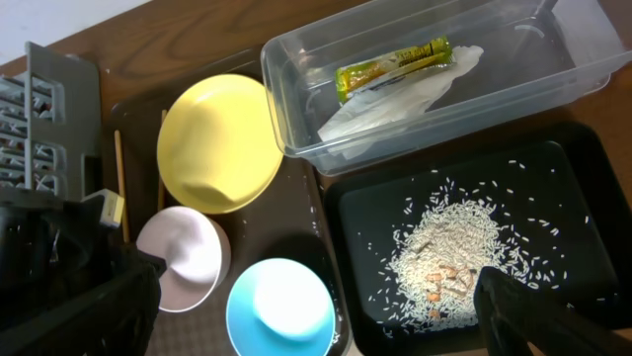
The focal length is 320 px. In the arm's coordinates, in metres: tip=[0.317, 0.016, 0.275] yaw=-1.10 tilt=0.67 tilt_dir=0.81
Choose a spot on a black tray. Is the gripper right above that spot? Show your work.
Black tray: pixel (560, 147)
Where the gripper would land: (376, 255)
Offset right in the image ≈ 0.194 m
Offset up in the image ≈ 0.112 m
Image right, in the arm's axes = (cos(yaw), sin(yaw)) = (cos(-1.10), sin(-1.10)) = (0.454, -0.891)
Image up, in the arm's axes = (-sin(yaw), cos(yaw)) = (0.891, 0.454)
Move = offset right × image right + offset up × image up = 0.194 × (0.454, -0.891) + 0.112 × (0.891, 0.454) = (0.188, -0.122) m
Target = tip + move = (0.317, 0.016) + (0.188, -0.122) = (0.505, -0.106) m
Distance to move = √(0.188² + (-0.122)²) = 0.224 m
Lined up (within 0.02 m)? 0.224 ≥ 0.02, so no
